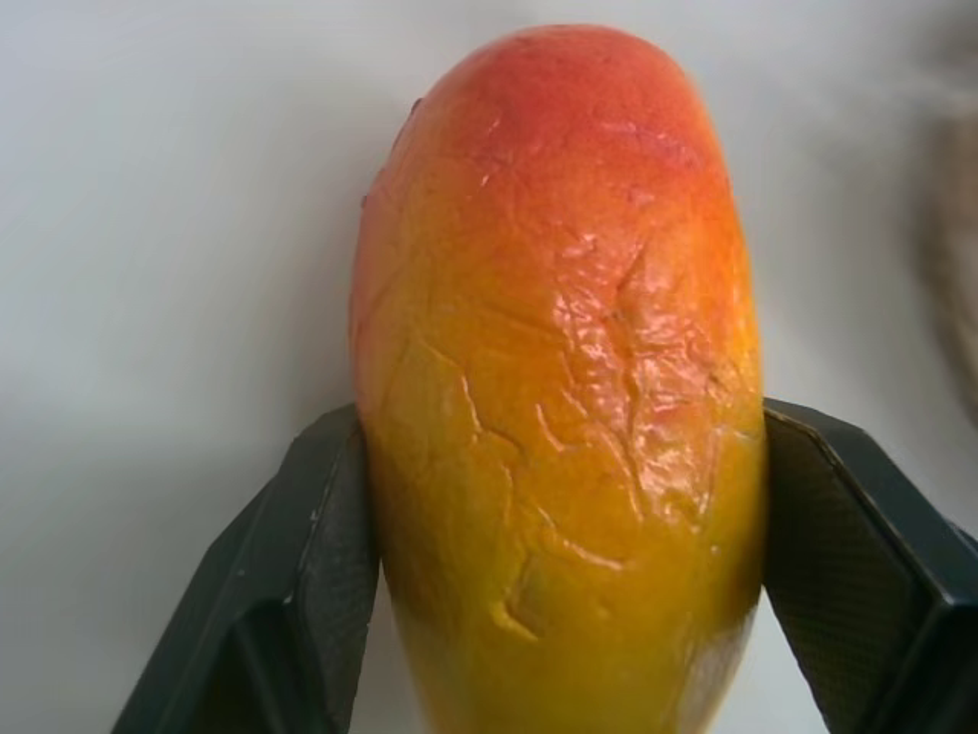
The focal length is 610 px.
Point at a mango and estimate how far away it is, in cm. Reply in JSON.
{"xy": [555, 350], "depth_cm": 6.5}
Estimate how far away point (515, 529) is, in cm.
6.3
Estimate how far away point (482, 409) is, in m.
0.065
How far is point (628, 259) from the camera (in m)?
0.068
